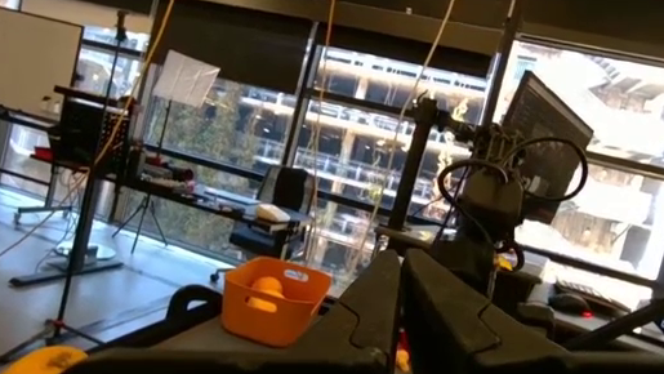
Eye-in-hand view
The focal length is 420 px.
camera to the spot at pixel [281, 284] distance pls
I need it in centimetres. 78.1cm
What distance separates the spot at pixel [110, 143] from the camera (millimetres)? 2192mm
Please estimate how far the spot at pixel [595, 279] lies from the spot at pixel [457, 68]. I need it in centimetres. 189.1cm
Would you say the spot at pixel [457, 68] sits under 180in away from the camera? yes
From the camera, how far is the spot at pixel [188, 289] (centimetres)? 67.3cm
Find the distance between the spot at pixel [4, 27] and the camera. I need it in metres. 3.161m
